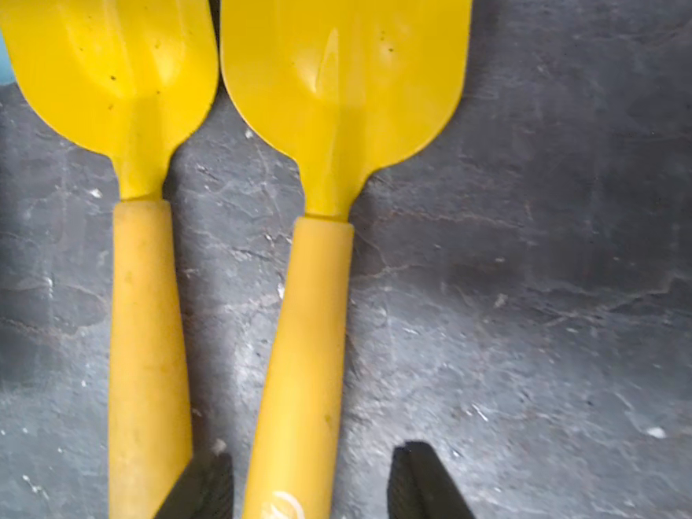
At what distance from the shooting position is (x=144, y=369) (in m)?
0.155

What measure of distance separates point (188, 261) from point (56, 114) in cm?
6.1

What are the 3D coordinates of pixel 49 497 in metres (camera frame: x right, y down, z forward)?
(-0.108, 0.079, 0.195)

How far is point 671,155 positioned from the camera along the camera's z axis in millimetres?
147

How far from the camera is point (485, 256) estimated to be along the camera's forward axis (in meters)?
0.159

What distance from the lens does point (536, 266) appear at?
157 millimetres

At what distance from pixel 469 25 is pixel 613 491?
0.129 m

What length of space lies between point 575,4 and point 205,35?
0.105 meters

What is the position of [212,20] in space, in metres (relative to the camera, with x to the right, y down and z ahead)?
(-0.041, -0.067, 0.150)

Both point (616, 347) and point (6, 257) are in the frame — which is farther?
point (6, 257)

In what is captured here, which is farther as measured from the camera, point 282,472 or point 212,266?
point 212,266

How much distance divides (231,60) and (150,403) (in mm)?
96

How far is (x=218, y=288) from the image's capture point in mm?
173

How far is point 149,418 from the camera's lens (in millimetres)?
155

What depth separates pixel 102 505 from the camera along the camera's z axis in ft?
0.631

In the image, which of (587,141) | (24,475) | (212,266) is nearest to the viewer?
(587,141)

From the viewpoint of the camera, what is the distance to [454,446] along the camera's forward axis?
0.170 metres

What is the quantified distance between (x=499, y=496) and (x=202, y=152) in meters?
0.134

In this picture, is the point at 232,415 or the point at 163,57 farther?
the point at 232,415

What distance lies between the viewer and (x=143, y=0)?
0.150m

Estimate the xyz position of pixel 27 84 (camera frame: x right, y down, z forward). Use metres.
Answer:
(-0.101, -0.052, 0.156)

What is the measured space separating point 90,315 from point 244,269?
59mm

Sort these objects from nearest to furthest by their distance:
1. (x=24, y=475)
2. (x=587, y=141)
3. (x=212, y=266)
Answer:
(x=587, y=141)
(x=212, y=266)
(x=24, y=475)
